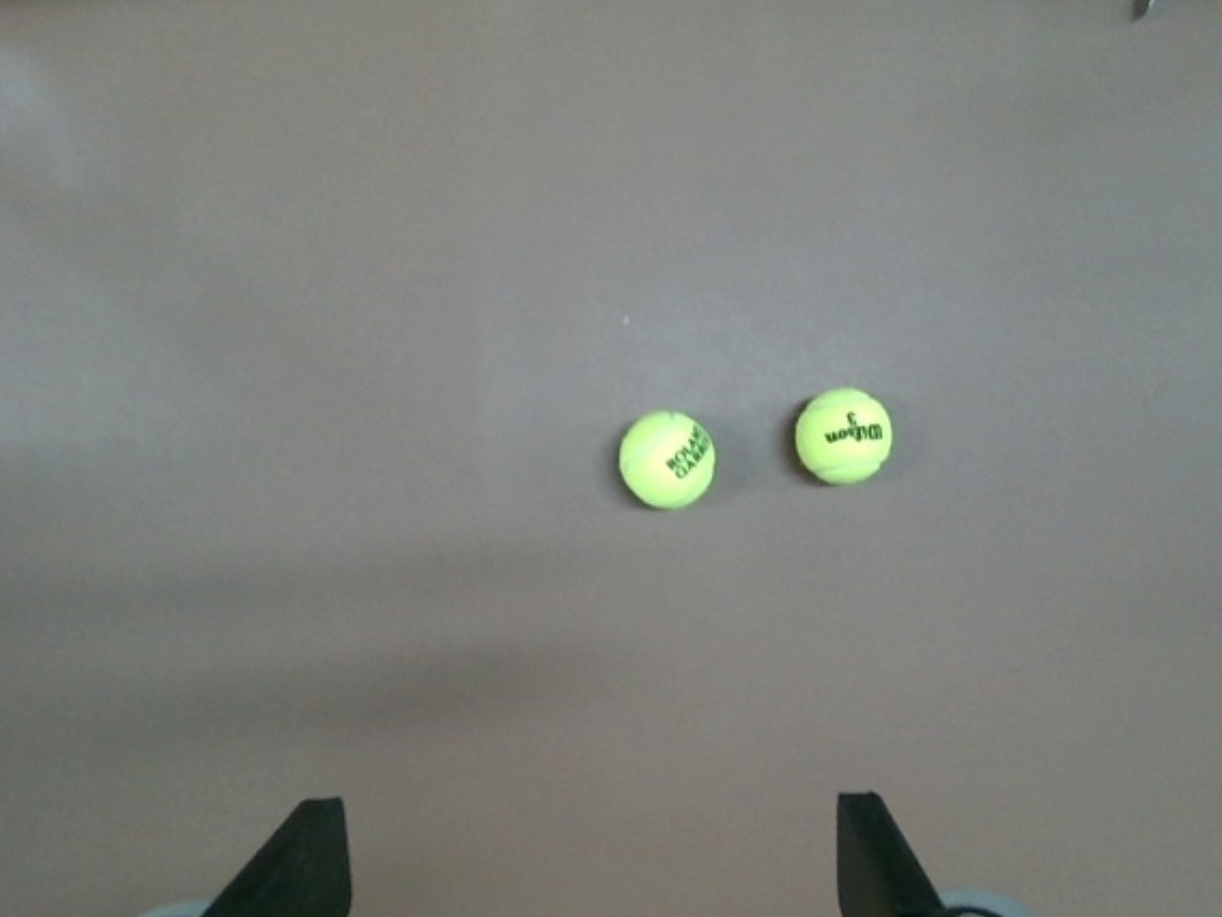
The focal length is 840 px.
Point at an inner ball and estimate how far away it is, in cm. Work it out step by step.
Location: (665, 459)
Opposite edges: (618, 460), (715, 460)
Span in the image = 715 - 618 = 97 px
Real span ≈ 6.7 cm
Depth = focal length * real span / span in the image = 840 * 6.7 / 97 = 58.0 cm
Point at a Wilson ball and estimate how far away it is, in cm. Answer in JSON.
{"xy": [844, 435], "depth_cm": 57.3}
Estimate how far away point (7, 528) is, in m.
0.601
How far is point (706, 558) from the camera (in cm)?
63.6
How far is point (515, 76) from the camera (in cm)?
60.0
